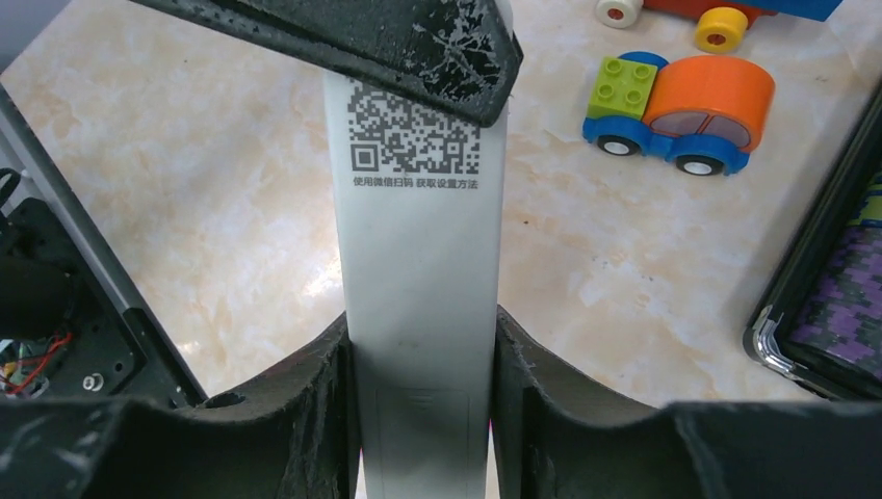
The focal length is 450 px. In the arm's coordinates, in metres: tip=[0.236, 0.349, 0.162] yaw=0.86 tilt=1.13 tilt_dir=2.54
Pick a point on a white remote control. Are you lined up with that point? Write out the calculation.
White remote control: pixel (417, 163)
Spot straight below the gripper: (429, 314)
Gap right in the picture ≈ 0.014 m, after correcting for the viewing angle (in raw pixels, the point is left of the landing spot)
Gap up in the picture ≈ 0.022 m
Picture right, in the arm's axes = (cos(yaw), sin(yaw)) = (cos(0.86), sin(0.86)) = (0.652, 0.758)
Picture up, in the arm's axes = (-sin(yaw), cos(yaw)) = (-0.758, 0.652)
Move = gap right × picture right + gap up × picture up = 0.014 × (0.652, 0.758) + 0.022 × (-0.758, 0.652) = (-0.008, 0.025) m
New position = tip + move = (0.236, 0.349) + (-0.008, 0.025) = (0.228, 0.374) m
Length of the move = √((-0.008)² + 0.025²) = 0.026 m
Lined up (within 0.02 m)? 0.026 ≥ 0.02, so no
